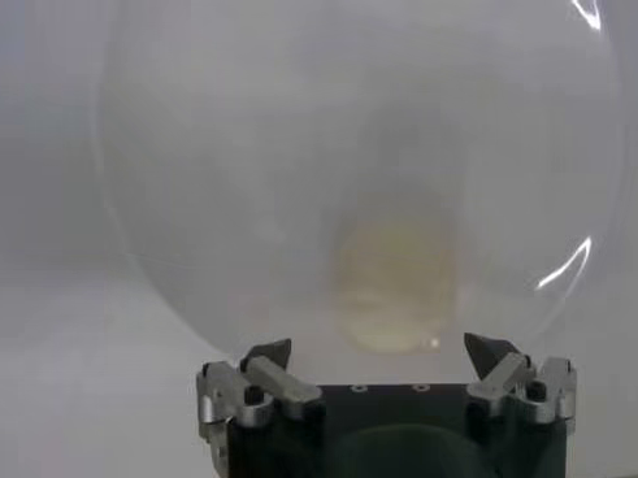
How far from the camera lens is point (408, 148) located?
26.5 cm

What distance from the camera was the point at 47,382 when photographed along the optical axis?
253mm

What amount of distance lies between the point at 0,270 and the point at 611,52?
1.267 ft

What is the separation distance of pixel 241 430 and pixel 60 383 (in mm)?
162

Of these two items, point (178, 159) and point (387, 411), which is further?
point (178, 159)

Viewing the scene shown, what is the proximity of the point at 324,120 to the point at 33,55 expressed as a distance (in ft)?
0.503

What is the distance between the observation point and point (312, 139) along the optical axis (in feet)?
0.842

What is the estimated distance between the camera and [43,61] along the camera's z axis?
0.783 ft

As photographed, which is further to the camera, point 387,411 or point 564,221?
point 564,221

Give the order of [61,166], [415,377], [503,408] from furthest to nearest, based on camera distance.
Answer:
[415,377] > [61,166] > [503,408]

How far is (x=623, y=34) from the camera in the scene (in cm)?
28.1

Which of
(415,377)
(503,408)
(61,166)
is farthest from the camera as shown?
(415,377)

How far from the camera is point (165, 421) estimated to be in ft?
0.864

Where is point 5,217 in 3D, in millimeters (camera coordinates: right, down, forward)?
(-164, -11, 243)

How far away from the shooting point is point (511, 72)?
267 mm

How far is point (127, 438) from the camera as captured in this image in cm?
26.1

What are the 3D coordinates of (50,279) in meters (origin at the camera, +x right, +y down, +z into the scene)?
(-0.146, 0.022, 0.249)

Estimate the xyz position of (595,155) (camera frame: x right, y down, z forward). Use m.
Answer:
(0.186, -0.057, 0.272)

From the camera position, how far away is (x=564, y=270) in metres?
0.287

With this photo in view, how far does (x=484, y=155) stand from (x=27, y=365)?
0.966ft

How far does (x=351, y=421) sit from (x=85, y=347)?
178mm

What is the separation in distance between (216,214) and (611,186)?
26.3 centimetres

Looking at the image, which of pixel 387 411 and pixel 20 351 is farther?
pixel 20 351
